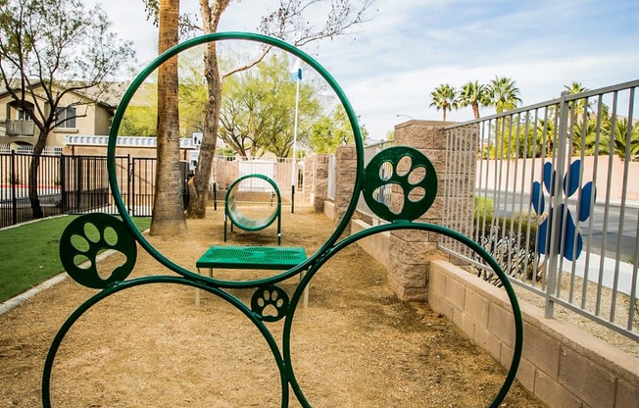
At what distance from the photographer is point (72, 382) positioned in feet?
11.2

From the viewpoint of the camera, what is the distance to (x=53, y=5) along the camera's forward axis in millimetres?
15750

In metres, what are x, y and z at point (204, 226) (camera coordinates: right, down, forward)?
(-2.78, 0.53, 12.36)

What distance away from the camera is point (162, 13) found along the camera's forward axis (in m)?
9.67

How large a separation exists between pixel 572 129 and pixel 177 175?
8033 millimetres

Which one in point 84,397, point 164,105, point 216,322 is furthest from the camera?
point 164,105

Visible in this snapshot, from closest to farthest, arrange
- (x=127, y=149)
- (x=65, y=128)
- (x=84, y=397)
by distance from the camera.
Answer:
1. (x=84, y=397)
2. (x=127, y=149)
3. (x=65, y=128)

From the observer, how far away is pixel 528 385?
130 inches

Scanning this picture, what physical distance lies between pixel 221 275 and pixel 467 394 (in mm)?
4211

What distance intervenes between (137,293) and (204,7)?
9.23 m

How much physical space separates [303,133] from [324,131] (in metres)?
2.93

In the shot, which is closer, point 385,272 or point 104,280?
point 104,280

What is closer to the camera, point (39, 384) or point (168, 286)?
point (39, 384)

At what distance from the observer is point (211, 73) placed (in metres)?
13.2

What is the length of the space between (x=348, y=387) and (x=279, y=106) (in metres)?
34.8

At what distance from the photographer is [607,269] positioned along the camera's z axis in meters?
7.83

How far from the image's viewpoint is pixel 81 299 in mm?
5570

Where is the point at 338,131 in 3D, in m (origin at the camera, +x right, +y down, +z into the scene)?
(1.69, -6.36, 45.22)

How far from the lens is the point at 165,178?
32.3 ft

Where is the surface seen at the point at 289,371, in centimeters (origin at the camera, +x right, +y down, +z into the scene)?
(-14, 78, 238)

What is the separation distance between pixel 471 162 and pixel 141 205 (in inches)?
571

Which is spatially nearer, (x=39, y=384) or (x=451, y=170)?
(x=39, y=384)

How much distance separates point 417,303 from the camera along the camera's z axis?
5.46m
